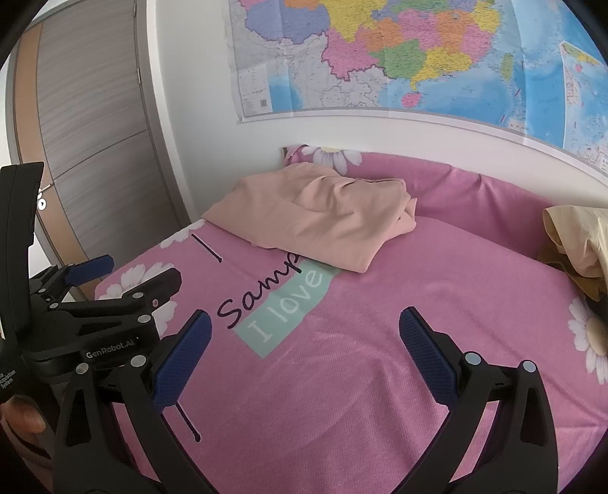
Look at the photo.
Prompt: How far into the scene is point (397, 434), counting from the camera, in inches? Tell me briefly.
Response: The z-distance from the camera to point (397, 434) is 4.7 inches.

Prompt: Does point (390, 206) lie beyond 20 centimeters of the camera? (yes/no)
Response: yes

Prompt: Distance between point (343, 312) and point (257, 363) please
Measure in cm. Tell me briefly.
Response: The vector from point (343, 312) to point (257, 363) has a length of 9.6 centimeters.

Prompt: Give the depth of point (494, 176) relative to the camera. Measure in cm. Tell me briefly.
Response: Seen from the camera, point (494, 176) lies at a depth of 28.4 centimeters.

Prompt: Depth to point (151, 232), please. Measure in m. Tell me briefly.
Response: The camera sees point (151, 232) at a depth of 1.242 meters.

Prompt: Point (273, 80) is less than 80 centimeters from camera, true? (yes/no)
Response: yes

